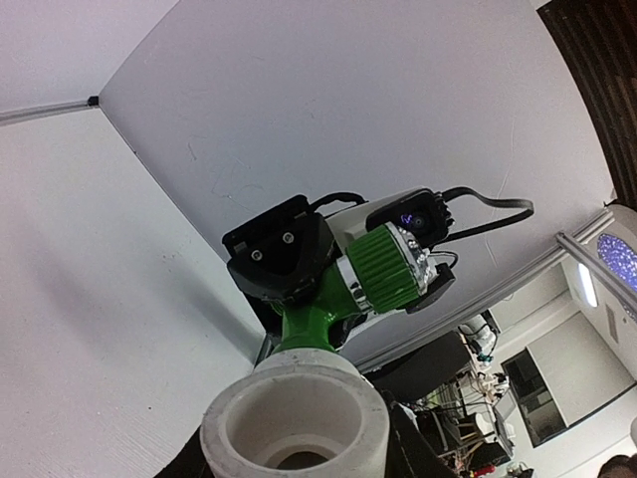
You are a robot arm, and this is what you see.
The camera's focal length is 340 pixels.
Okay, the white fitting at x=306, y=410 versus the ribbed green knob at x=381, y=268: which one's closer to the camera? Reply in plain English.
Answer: Going with the white fitting.
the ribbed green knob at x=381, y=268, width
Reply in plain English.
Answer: roughly 0.020 meters
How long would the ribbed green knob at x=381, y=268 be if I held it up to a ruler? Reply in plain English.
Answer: About 0.035 meters.
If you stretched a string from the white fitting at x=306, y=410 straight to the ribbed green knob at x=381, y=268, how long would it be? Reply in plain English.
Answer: Best guess: 0.073 meters.
